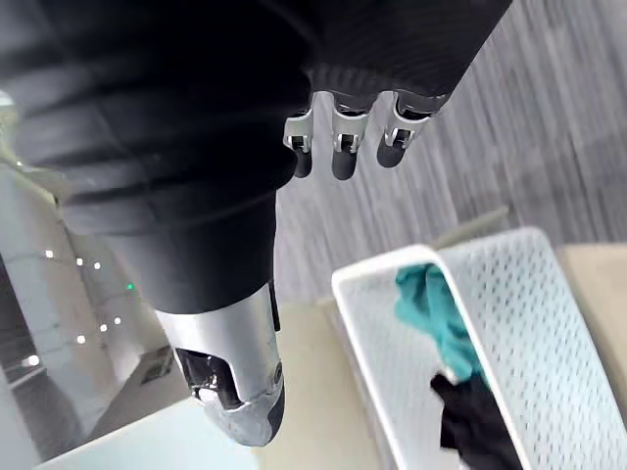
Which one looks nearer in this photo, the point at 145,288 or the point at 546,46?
the point at 145,288

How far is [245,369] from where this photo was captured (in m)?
0.072

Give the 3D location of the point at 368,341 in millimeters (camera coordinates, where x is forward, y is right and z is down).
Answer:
(421, 90, 136)

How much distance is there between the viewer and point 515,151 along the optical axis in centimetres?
59.5

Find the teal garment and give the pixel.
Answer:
[431, 305]

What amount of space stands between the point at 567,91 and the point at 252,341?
708mm

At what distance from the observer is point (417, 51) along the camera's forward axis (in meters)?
0.063

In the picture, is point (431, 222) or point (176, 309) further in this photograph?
point (431, 222)

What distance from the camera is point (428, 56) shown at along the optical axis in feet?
0.212

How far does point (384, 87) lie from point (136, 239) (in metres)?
0.066

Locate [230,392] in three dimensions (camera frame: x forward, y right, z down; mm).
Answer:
(72, -18, 36)

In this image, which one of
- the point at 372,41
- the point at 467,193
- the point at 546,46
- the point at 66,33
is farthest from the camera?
the point at 467,193

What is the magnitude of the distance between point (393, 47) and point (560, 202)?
2.233ft

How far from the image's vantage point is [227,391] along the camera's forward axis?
72mm

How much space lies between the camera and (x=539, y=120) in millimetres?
552

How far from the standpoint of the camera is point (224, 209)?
0.166ft

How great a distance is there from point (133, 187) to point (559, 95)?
72.1 cm

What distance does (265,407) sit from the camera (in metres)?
0.079

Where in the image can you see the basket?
[550,322]
